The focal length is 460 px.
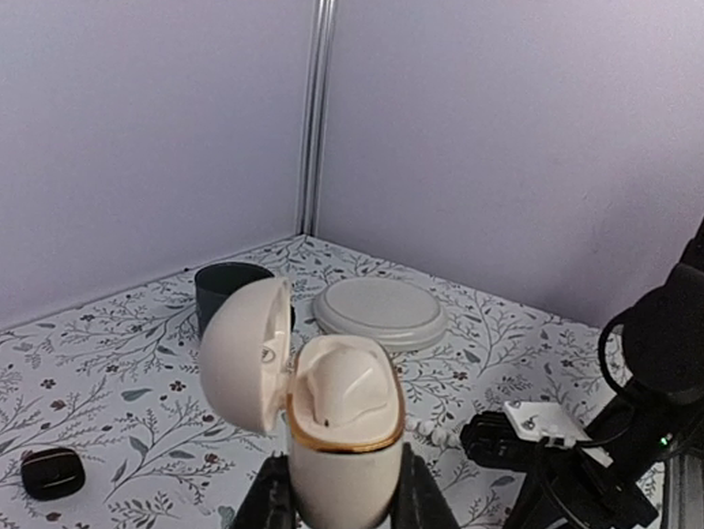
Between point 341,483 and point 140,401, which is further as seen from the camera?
point 140,401

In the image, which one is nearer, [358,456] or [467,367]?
[358,456]

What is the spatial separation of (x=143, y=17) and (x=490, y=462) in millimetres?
656

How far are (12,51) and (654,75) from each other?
0.875m

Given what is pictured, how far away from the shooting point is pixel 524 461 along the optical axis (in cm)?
24.5

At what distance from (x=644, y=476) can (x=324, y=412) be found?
45.0 centimetres

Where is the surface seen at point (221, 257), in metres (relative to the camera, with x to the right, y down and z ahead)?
(-0.234, -0.012, 0.810)

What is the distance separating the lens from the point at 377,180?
87.9 centimetres

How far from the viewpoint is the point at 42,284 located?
0.532 metres

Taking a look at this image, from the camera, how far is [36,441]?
0.329m

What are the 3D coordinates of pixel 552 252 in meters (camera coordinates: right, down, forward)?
(0.334, -0.017, 0.728)

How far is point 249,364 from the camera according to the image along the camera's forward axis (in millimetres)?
79

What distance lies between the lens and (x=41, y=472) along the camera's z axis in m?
0.277

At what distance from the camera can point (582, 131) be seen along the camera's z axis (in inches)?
25.57

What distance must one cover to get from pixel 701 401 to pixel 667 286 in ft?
0.305

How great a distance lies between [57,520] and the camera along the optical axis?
264 millimetres

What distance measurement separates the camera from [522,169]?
0.722 m

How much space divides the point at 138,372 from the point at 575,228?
662 millimetres

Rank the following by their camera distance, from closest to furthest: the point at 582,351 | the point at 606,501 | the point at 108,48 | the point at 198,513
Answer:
the point at 606,501
the point at 198,513
the point at 108,48
the point at 582,351

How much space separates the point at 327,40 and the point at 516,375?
706mm

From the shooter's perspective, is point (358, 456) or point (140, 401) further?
point (140, 401)

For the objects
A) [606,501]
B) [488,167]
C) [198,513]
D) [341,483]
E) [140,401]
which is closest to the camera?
[341,483]

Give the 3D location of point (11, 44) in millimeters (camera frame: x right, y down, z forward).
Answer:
(-401, -254, 400)
